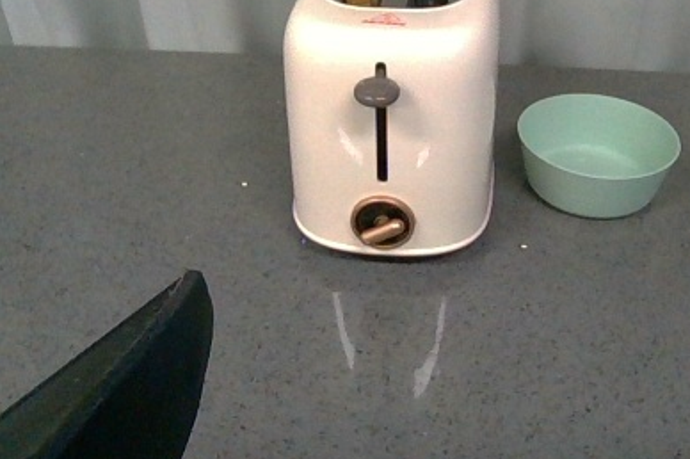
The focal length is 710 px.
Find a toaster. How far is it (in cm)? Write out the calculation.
Position in the image: (392, 80)
Edges: (287, 93), (495, 93)
Span in pixels = 495 - 287 = 208 px
True span ≈ 12.1 cm
Depth = focal length × true span / span in pixels = 710 × 12.1 / 208 = 41.3 cm
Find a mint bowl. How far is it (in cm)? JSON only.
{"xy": [600, 152], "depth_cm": 58.3}
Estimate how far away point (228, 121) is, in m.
0.631
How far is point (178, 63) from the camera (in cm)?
73.4
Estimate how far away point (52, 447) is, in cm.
6.6
